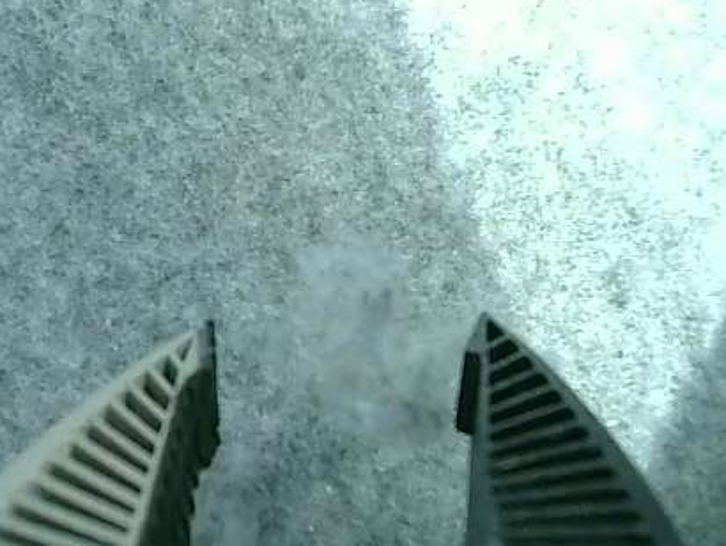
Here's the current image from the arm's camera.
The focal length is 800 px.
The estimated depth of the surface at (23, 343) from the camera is 15.8 centimetres.
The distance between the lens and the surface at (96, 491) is 9.4 centimetres.
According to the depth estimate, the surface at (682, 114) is 17.8 centimetres from the camera.
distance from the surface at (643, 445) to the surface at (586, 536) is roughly 9.7 centimetres
